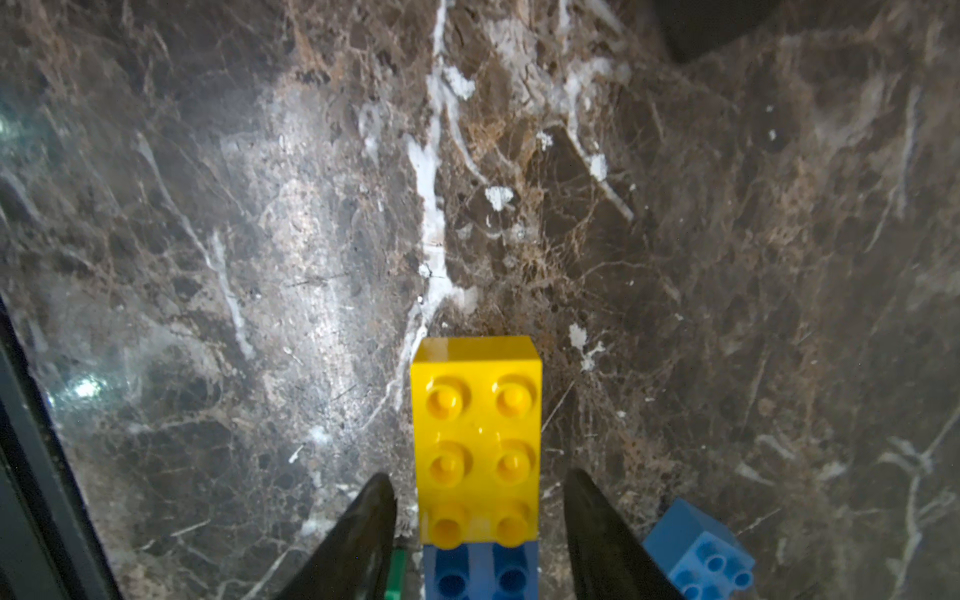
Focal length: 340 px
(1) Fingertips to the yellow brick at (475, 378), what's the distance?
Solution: 3.6 cm
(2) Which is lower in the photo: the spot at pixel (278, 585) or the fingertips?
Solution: the spot at pixel (278, 585)
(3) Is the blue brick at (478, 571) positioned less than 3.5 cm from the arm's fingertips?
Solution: yes
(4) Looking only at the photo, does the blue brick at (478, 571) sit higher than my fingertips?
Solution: no
